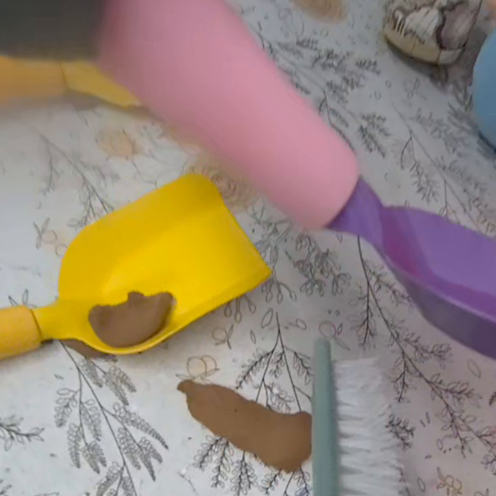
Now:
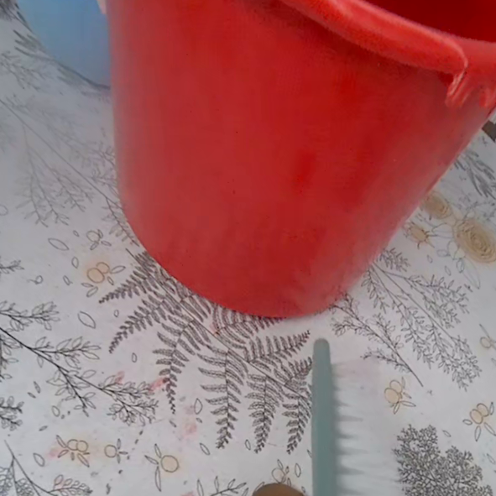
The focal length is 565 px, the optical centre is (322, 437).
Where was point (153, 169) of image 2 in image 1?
out of view
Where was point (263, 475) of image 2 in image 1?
out of view
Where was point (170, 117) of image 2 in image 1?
out of view
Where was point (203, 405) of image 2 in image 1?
out of view
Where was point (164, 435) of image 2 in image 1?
out of view
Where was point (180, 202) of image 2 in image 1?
out of view
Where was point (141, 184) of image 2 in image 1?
out of view
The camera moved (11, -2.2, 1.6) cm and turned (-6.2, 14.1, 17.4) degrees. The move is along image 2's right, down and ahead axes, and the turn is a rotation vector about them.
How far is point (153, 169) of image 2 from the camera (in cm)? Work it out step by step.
In image 1: out of view, so can't triangulate
Depth by eye ≈ 25.9 cm
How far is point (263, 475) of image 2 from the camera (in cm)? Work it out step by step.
In image 1: out of view, so can't triangulate
Depth by eye ≈ 29.6 cm
